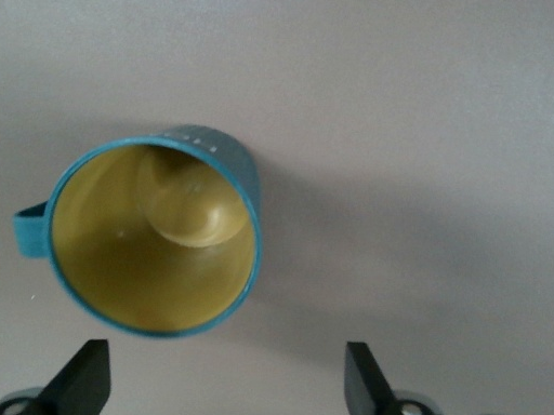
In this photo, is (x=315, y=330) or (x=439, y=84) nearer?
(x=439, y=84)

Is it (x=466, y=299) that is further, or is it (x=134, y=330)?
(x=466, y=299)

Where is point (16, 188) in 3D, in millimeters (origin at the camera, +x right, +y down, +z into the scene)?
(-160, -12, 250)

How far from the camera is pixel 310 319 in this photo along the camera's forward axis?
0.27m

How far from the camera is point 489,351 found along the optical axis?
28.1 centimetres

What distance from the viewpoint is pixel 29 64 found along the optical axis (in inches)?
9.07

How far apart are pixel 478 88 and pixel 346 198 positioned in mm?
95

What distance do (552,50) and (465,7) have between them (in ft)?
0.18

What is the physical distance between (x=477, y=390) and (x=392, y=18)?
246 millimetres

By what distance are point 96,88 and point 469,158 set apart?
0.22m

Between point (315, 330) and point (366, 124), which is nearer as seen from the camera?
point (366, 124)

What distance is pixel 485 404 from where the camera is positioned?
0.957ft

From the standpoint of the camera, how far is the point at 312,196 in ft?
0.83

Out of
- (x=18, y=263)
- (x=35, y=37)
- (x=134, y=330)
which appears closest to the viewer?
(x=134, y=330)

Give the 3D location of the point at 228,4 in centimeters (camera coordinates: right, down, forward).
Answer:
(-2.6, -11.0, 22.3)

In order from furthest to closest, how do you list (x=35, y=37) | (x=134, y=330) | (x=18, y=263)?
(x=18, y=263) → (x=35, y=37) → (x=134, y=330)

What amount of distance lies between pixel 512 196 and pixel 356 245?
0.315 ft

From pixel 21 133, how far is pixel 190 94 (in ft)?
0.35

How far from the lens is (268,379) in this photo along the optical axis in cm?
28.6

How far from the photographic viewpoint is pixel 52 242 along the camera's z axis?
16.0 cm

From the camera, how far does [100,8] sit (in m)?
0.22

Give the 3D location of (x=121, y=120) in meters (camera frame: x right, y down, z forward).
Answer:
(-0.091, -0.051, 0.240)

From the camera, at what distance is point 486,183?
0.822 feet
